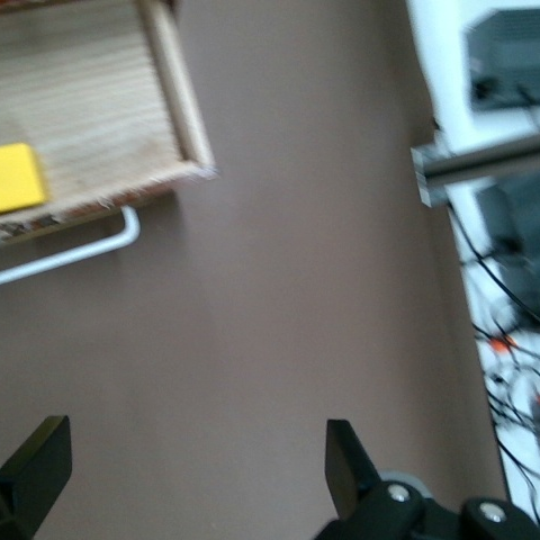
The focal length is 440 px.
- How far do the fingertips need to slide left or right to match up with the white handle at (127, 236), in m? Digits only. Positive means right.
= -0.081
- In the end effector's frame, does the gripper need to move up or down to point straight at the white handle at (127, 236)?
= up
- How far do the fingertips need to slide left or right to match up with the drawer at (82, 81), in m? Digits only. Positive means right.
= -0.121
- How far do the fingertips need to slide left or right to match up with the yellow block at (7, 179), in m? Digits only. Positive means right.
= -0.161
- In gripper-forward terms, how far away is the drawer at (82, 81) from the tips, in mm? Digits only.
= 253
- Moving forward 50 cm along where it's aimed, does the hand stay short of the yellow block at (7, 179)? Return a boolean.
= False
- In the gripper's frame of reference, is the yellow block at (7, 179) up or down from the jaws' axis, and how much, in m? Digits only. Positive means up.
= 0.111
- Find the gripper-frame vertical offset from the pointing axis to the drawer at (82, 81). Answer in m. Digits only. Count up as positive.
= 0.204
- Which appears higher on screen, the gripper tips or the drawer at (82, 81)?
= The drawer at (82, 81)
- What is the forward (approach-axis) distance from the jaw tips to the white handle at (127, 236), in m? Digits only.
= 0.242
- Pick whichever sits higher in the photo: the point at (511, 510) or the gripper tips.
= The gripper tips
